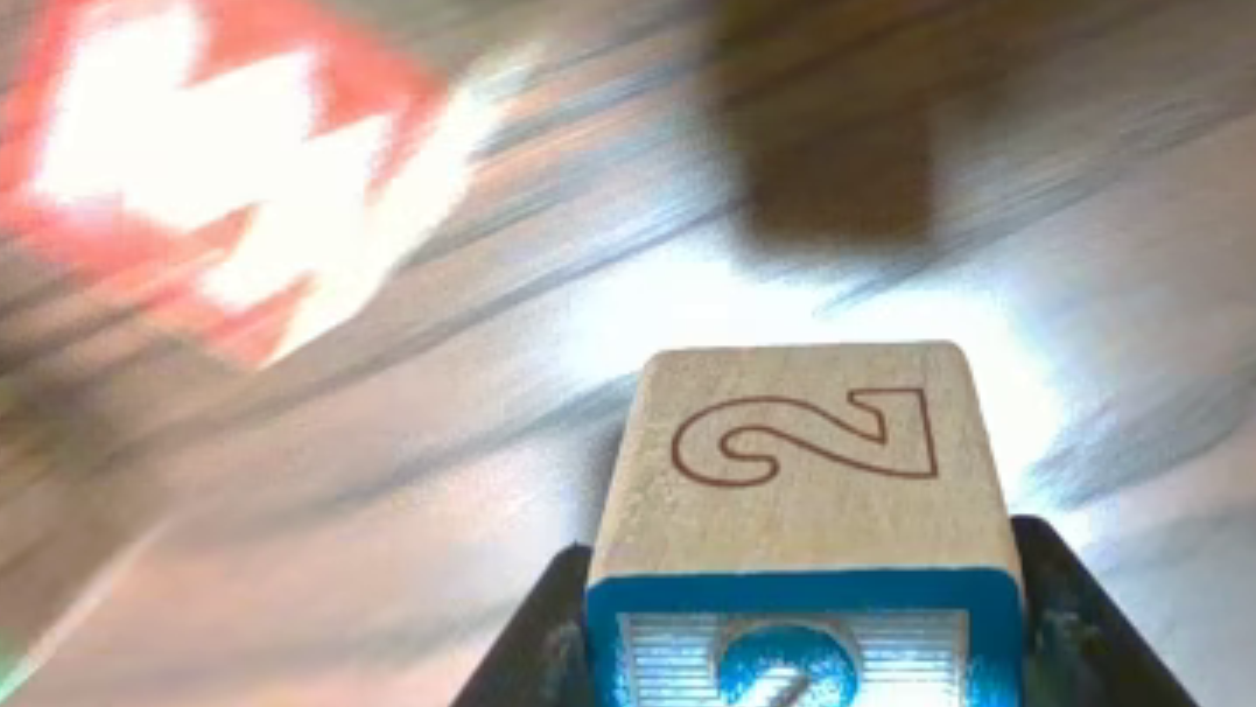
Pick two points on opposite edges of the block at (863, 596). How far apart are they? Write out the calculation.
Actual size ≈ 2.9 cm
Edges: (589, 596), (1023, 596)
Size in the image = 1023 - 589 = 434 px
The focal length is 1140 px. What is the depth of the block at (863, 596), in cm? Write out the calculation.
Depth = focal length * actual size / size in the image = 1140 * 2.9 / 434 = 7.6 cm
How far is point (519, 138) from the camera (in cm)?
13.0
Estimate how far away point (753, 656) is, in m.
0.076
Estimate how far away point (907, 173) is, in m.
0.127
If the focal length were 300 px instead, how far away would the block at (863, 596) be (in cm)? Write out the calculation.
Depth = focal length * actual size / size in the image = 300 * 2.9 / 434 = 2.0 cm
